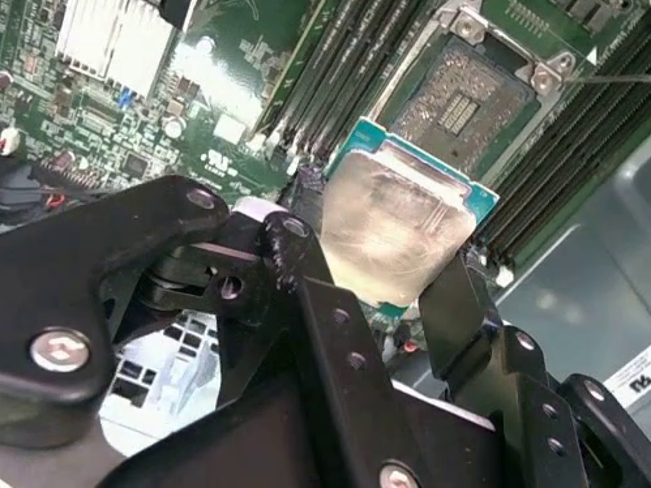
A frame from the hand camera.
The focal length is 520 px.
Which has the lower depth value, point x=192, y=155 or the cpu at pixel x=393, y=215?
the cpu at pixel x=393, y=215
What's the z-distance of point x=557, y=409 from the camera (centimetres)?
roughly 9.2 cm
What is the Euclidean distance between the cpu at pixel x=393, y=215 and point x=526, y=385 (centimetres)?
roughly 6.1 cm
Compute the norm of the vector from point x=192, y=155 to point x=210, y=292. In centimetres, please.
roughly 19.1 cm
